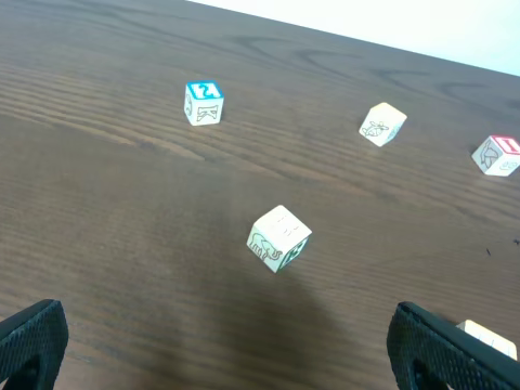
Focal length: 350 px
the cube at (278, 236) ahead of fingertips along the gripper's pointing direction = 12.8 cm
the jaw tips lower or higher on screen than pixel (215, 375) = higher
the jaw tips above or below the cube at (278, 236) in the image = below
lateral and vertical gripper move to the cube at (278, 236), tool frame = 3.7 cm to the right; 5.6 cm down
